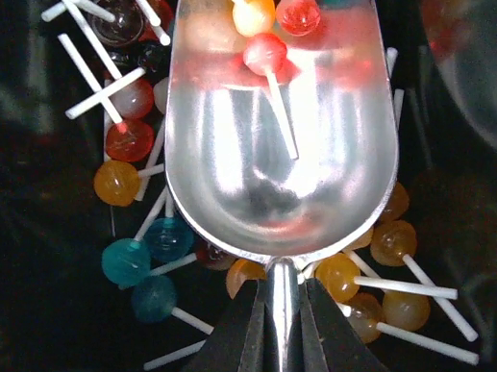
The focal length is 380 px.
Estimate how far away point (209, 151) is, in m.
0.101
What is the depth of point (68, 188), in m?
0.112
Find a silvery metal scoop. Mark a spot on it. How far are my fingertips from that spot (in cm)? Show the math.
Where the fingertips would meet: at (283, 302), depth ≈ 9.5 cm
Silvery metal scoop: at (280, 211), depth ≈ 9.9 cm
Ahead = object depth - fingertip depth = 9.9 - 9.5 = 0.4 cm
Right of the fingertips ≈ -0.1 cm
Down from the fingertips ≈ -2.2 cm
Total distance = sqrt(ahead^2 + right^2 + down^2) = sqrt(0.4^2 + (-0.1)^2 + (-2.2)^2) = 2.2 cm
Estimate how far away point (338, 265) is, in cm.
12.0
